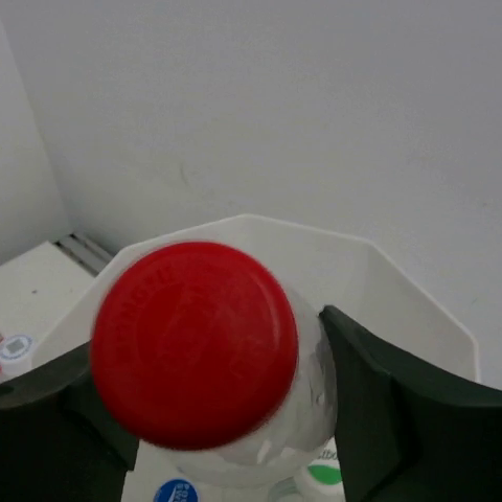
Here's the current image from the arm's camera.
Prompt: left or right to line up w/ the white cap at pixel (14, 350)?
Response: left

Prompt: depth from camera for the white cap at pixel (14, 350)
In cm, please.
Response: 31.3

